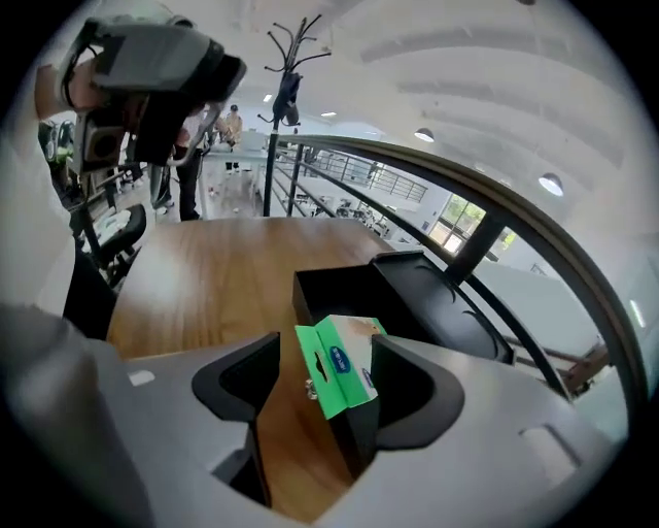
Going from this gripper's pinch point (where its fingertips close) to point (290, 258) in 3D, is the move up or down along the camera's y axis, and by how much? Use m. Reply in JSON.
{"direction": "up", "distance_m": 0.059}

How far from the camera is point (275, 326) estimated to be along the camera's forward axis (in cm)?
18.0

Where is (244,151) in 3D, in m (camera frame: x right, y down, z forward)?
(-1.041, -1.370, 1.553)

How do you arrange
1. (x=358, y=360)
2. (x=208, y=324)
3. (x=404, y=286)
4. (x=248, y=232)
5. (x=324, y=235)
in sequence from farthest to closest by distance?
(x=324, y=235), (x=248, y=232), (x=404, y=286), (x=208, y=324), (x=358, y=360)

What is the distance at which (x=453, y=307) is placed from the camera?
0.19 metres

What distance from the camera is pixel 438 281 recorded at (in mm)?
231

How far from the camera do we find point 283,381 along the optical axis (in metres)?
0.14

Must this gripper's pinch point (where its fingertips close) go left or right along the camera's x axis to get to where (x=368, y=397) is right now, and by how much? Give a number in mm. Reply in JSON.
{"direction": "right", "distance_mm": 35}

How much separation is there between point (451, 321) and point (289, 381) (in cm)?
21.2

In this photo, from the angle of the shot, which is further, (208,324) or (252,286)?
(252,286)

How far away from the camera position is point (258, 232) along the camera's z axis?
0.33 meters

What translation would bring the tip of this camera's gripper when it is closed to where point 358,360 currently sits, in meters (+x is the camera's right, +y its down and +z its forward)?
(0.031, 0.027, 0.005)

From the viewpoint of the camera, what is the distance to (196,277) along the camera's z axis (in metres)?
0.19

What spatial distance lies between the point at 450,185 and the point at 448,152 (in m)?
5.83

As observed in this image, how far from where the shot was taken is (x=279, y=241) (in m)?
0.32

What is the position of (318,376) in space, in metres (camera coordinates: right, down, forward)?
(-0.007, 0.083, 0.097)

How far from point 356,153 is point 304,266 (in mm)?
600

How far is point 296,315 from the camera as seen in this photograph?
0.20 metres

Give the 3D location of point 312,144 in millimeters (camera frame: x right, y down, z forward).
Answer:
(-113, -818, 940)

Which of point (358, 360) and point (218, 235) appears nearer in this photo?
point (358, 360)

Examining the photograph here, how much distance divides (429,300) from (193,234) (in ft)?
1.45

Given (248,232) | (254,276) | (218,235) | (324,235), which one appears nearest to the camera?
(254,276)

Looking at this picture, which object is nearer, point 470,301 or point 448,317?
point 448,317

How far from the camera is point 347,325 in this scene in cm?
13.5

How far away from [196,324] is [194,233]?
21.6 cm

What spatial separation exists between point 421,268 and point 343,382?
0.22 m

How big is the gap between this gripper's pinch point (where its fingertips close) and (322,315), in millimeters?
106
